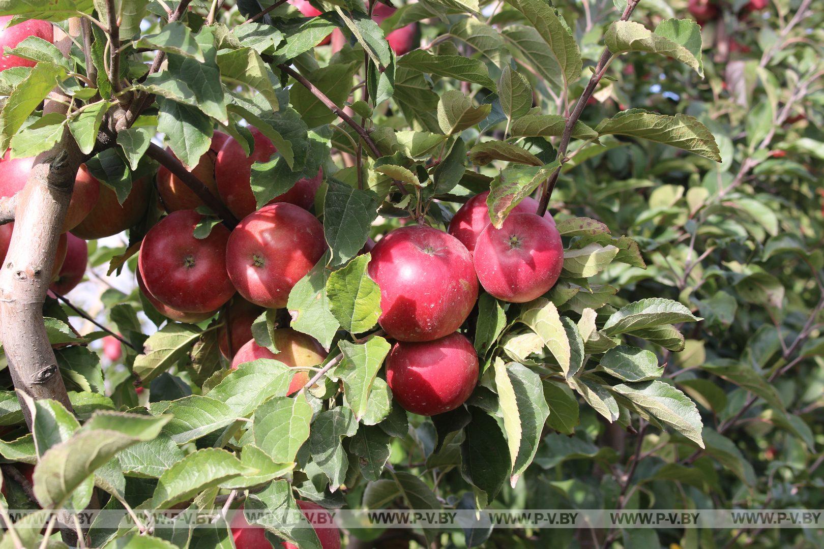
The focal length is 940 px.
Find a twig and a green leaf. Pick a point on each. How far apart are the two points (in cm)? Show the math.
Twig: pixel (192, 183), depth ≈ 72.2 cm
Green leaf: pixel (88, 453), depth ≈ 47.9 cm
Difference across the image ≈ 16.1 cm
Depth difference = 72.2 − 47.9 = 24.3 cm
Straight-line distance = √(difference across the image² + depth difference²) = √(16.1² + 24.3²) = 29.1 cm
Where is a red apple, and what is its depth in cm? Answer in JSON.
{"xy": [422, 283], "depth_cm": 63.7}
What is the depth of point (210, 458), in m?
0.537
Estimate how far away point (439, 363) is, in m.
0.642
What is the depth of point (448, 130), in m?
0.665
